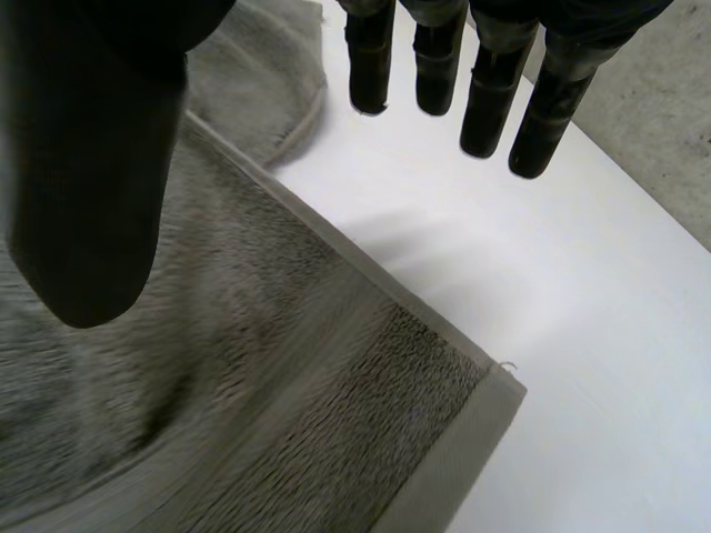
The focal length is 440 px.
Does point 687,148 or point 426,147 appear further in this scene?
point 687,148

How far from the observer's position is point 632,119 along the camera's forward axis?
51.1 centimetres

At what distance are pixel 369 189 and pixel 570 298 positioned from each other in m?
0.165

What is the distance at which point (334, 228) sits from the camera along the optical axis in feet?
0.913

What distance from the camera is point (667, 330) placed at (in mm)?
343

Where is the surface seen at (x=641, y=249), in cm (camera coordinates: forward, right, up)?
(41.4, 27.7, 1.3)

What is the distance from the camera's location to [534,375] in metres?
0.256

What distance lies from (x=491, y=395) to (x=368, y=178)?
16.8cm

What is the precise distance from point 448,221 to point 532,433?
0.501ft

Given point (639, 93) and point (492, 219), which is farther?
point (639, 93)

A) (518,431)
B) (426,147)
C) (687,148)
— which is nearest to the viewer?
(518,431)

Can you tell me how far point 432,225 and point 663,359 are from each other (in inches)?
7.67

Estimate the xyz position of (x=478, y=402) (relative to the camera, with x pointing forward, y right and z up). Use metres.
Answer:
(0.231, 0.067, -0.074)

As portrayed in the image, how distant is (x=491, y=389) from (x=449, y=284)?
7.2 centimetres

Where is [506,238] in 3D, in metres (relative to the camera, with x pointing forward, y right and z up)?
(0.333, 0.118, 0.019)

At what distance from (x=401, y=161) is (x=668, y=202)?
0.367 metres

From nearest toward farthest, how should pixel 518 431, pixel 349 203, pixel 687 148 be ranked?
pixel 518 431, pixel 349 203, pixel 687 148

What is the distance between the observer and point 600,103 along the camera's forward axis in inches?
21.01

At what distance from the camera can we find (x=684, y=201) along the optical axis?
0.491m

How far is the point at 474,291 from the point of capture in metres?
0.285

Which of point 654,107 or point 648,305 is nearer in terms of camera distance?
point 648,305

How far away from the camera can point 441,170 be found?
0.355 m

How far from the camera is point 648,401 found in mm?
278
